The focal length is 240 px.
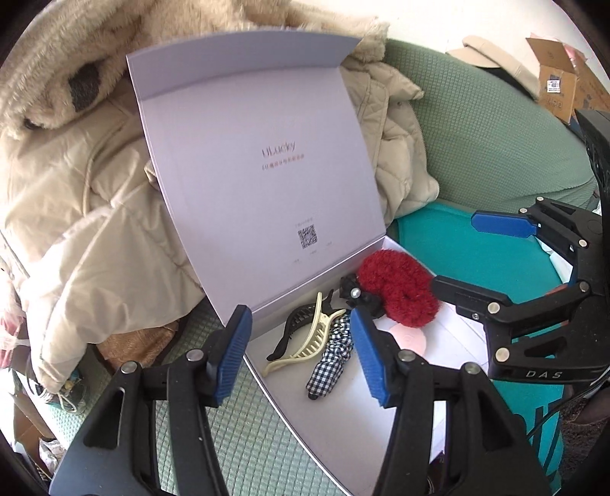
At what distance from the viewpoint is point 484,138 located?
351mm

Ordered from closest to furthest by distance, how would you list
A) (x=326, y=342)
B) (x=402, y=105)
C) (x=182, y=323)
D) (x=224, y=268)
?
1. (x=224, y=268)
2. (x=326, y=342)
3. (x=182, y=323)
4. (x=402, y=105)

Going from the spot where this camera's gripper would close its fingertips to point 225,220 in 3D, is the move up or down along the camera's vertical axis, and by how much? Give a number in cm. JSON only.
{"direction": "up", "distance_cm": 5.7}

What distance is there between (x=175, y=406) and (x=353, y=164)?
262 mm

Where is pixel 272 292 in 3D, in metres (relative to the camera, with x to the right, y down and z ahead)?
(-0.029, 0.046, 0.227)

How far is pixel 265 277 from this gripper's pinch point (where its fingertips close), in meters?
0.10

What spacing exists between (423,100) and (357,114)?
0.17 m

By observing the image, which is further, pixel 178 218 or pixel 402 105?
pixel 402 105

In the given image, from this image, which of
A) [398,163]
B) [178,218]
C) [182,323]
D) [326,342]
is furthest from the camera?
[398,163]

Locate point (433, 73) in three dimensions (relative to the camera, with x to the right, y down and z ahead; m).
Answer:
(0.256, -0.332, 0.306)

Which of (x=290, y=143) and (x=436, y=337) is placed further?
(x=436, y=337)

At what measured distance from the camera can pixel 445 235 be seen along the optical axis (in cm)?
37.3

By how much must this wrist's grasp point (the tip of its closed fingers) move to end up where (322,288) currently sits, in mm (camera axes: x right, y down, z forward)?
(25, 15, 140)

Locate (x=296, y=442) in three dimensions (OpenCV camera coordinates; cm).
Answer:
(-0.4, 19.7, 17.5)

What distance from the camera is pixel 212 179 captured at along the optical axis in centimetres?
18.3

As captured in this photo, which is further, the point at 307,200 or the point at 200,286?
the point at 307,200

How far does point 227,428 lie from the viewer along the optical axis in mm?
181

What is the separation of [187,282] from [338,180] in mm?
184

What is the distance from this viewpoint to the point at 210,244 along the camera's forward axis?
19.0 cm

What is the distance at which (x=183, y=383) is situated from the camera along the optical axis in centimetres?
6.0

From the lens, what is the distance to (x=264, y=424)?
188 millimetres

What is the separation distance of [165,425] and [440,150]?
660 mm

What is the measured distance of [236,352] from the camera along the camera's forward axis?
0.09 metres

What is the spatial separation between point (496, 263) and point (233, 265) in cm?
44.8

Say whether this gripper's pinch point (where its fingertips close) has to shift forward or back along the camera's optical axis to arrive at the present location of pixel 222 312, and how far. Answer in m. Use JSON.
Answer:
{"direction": "forward", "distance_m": 0.074}

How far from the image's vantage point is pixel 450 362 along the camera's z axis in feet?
0.72

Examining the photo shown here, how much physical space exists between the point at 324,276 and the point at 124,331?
215 millimetres
